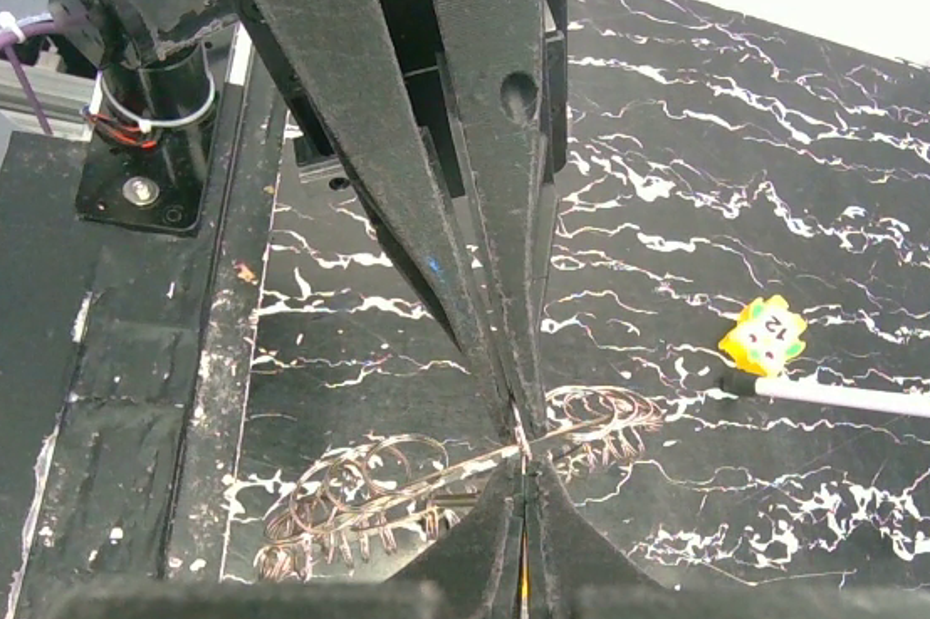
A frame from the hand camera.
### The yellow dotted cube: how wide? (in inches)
About 2.1 inches.

